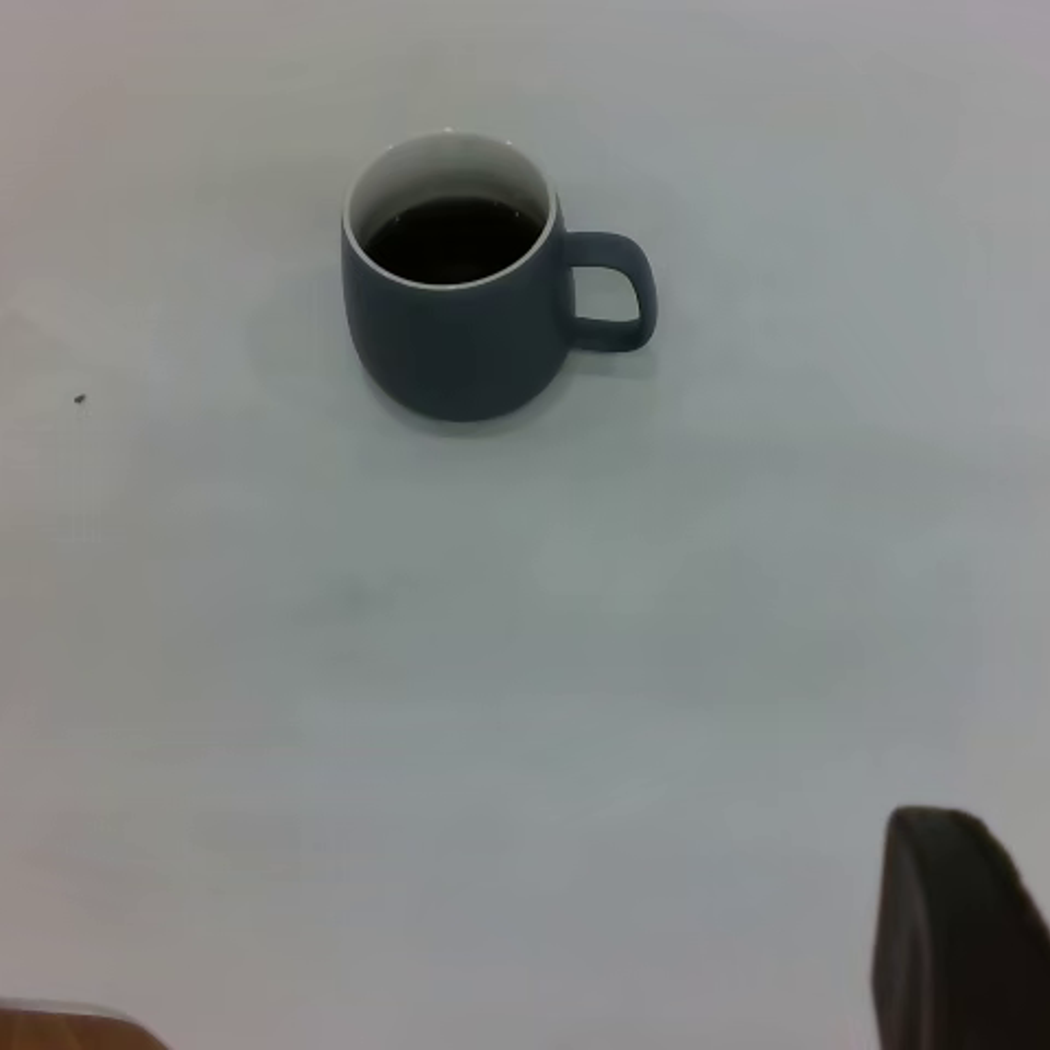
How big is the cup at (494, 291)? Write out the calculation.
Actual span: about 11.5 cm
Edge pixels: (416, 137), (543, 387)
Span in the image = sqrt((543 - 416)^2 + (387 - 137)^2) = 280 px
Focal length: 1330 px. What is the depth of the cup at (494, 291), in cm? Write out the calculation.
Depth = focal length * actual span / span in the image = 1330 * 11.5 / 280 = 54.6 cm
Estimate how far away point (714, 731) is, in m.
0.51
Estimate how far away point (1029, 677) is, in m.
0.53
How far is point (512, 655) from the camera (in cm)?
52.7
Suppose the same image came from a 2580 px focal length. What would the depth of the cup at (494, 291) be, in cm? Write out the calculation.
Depth = focal length * actual span / span in the image = 2580 * 11.5 / 280 = 106.0 cm
